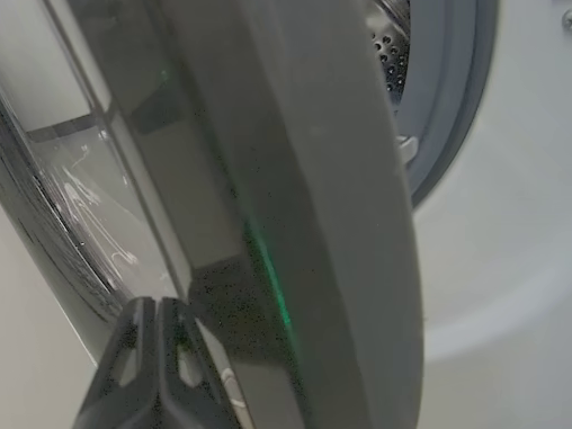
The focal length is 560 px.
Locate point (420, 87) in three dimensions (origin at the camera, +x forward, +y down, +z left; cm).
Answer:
(25.6, -5.4, -5.5)

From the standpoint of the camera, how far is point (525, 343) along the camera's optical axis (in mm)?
279

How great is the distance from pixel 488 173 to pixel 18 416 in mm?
651

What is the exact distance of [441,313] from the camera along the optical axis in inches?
12.29

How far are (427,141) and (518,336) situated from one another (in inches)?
3.82

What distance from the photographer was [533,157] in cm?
24.5

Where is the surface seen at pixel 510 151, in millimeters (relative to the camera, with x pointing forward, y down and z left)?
(249, -25, -87)

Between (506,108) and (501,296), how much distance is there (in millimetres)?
88

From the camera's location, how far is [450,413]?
13.15 inches

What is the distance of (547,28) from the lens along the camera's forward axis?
21.6 centimetres

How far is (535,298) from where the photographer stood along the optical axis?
0.874ft

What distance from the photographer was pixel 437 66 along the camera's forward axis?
9.67 inches

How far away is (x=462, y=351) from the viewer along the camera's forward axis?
30.5 centimetres

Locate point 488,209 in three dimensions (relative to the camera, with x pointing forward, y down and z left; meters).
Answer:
(0.269, -0.002, -0.085)

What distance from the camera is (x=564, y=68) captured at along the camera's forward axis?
0.221m

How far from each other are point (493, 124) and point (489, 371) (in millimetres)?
125
